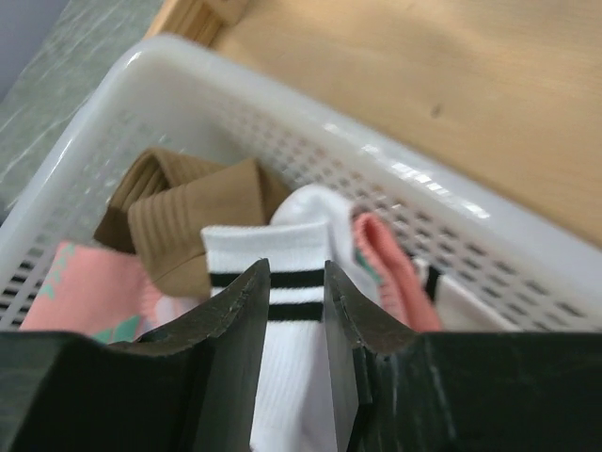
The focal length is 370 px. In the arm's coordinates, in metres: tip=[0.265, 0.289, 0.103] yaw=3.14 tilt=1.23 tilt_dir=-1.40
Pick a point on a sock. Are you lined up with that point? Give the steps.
Sock: at (295, 249)
Spot straight below the gripper: (363, 294)
Error right in the picture ≈ -0.016 m
Error up in the picture ≈ 0.017 m
Picture right, in the arm's axes = (cos(yaw), sin(yaw)) = (cos(3.14), sin(3.14)) = (-1.000, 0.002)
Picture up, in the arm's axes = (-sin(yaw), cos(yaw)) = (-0.002, -1.000)
Move = error right · picture right + error up · picture up = -0.016 · (-1.000, 0.002) + 0.017 · (-0.002, -1.000) = (0.016, -0.017) m
Goal = tip + move = (0.265, 0.289) + (0.016, -0.017) = (0.281, 0.272) m
Distance to move = √(0.016² + (-0.017)²) = 0.023 m
Lined up (within 0.02 m)? 0.023 ≥ 0.02, so no
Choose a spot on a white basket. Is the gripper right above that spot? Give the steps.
White basket: at (170, 94)
Spot straight below the gripper: (363, 294)
Error right in the picture ≈ -0.086 m
Error up in the picture ≈ 0.114 m
Picture right, in the arm's axes = (cos(yaw), sin(yaw)) = (cos(3.14), sin(3.14)) = (-1.000, 0.002)
Picture up, in the arm's axes = (-sin(yaw), cos(yaw)) = (-0.002, -1.000)
Move = error right · picture right + error up · picture up = -0.086 · (-1.000, 0.002) + 0.114 · (-0.002, -1.000) = (0.086, -0.114) m
Goal = tip + move = (0.265, 0.289) + (0.086, -0.114) = (0.351, 0.175) m
Distance to move = √(0.086² + (-0.114)²) = 0.143 m
Lined up (within 0.02 m)? 0.143 ≥ 0.02, so no
